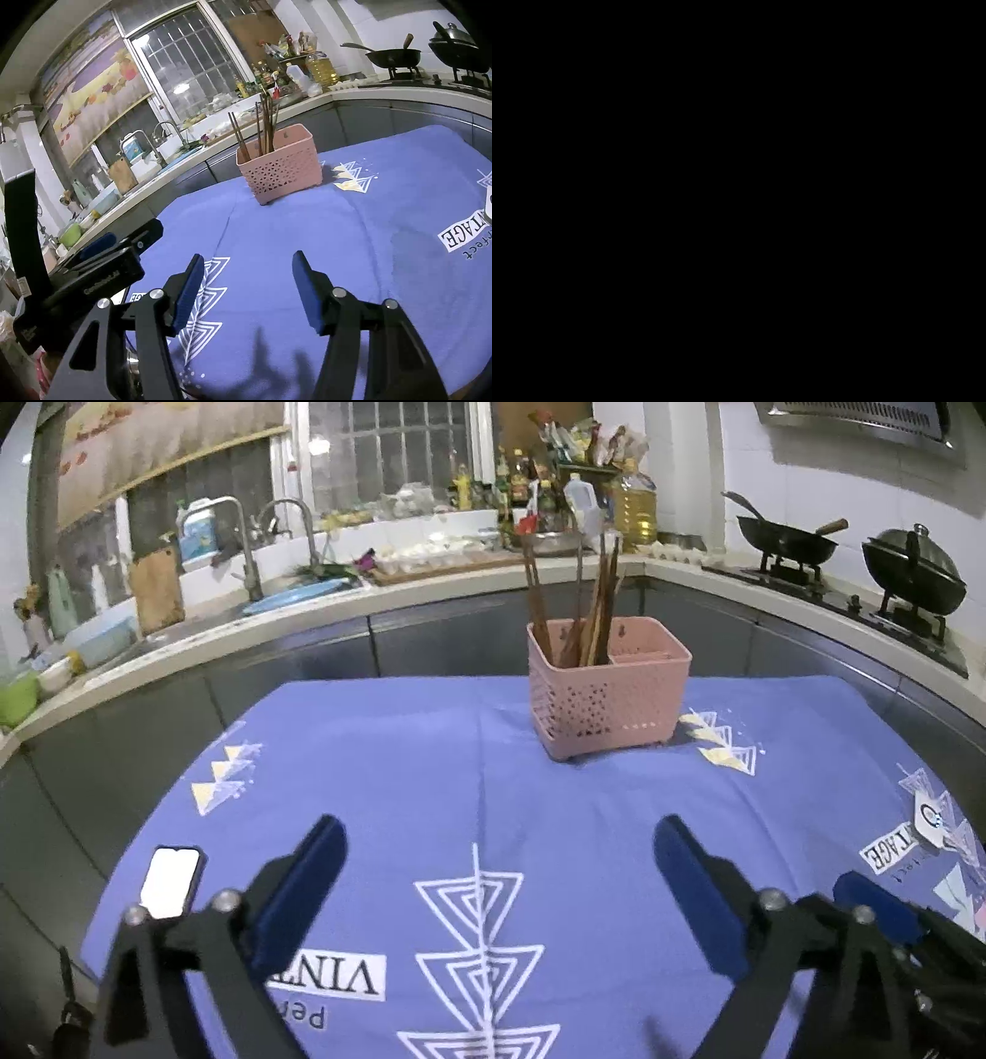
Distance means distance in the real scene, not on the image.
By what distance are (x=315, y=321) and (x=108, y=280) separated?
120mm

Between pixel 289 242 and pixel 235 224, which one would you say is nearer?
pixel 289 242

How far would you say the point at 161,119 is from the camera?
1.23 m

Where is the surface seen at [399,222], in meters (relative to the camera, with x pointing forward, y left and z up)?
(0.212, -0.223, -0.017)

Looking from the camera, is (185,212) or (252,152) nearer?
(252,152)

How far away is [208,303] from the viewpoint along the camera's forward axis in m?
0.27

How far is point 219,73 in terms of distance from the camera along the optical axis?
1297 millimetres

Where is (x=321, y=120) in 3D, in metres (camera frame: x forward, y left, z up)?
(0.863, -0.392, 0.475)

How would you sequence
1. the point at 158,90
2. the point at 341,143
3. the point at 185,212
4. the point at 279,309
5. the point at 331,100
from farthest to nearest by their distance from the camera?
the point at 158,90, the point at 341,143, the point at 331,100, the point at 185,212, the point at 279,309

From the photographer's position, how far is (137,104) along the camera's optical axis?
115.0 centimetres

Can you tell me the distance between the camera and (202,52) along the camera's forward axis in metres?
1.18

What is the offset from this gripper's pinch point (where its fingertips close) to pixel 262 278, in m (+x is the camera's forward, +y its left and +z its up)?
(0.135, -0.021, -0.063)

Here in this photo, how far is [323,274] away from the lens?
3.54 inches

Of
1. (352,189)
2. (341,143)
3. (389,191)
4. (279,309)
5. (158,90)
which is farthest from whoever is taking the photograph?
(158,90)

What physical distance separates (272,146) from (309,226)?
0.655 ft

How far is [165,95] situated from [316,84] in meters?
1.13

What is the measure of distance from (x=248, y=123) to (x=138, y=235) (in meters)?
0.88

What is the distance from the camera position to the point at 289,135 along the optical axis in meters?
0.41

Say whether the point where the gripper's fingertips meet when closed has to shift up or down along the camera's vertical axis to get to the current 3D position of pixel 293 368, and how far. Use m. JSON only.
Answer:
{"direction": "down", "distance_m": 0.128}

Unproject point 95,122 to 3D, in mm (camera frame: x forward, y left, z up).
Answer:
(1076, 1272, 739)

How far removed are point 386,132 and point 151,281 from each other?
984 mm

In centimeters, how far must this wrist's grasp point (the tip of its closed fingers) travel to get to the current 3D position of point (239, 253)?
20.4

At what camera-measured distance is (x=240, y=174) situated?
2.981 ft

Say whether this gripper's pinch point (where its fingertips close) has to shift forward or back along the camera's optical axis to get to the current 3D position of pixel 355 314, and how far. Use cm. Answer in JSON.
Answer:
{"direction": "back", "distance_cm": 7.0}

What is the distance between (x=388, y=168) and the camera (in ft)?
1.02

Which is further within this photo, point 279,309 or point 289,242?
point 289,242

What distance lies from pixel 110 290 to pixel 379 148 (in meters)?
0.57
